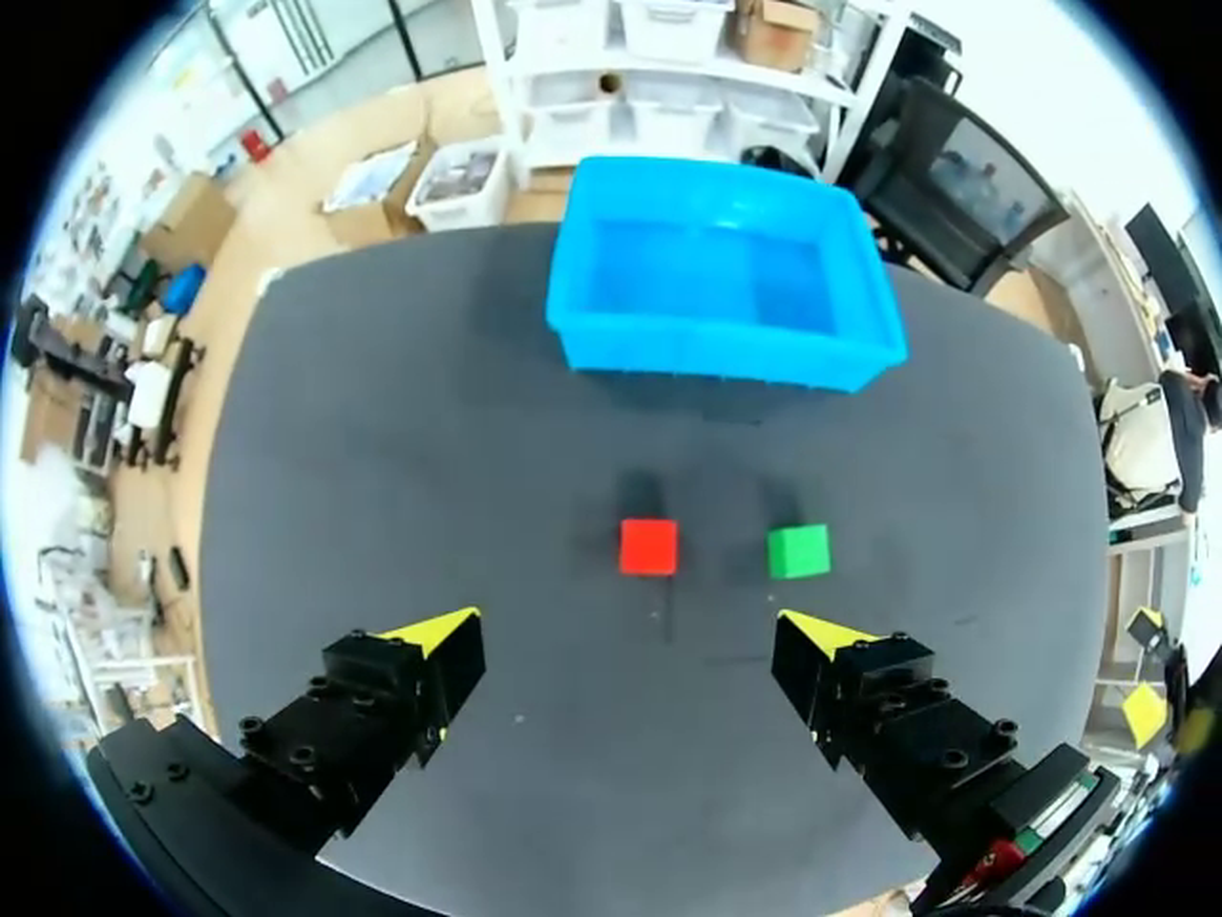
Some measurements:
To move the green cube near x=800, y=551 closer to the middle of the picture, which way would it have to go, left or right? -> left
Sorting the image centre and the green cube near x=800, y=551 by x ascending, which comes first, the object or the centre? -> the centre
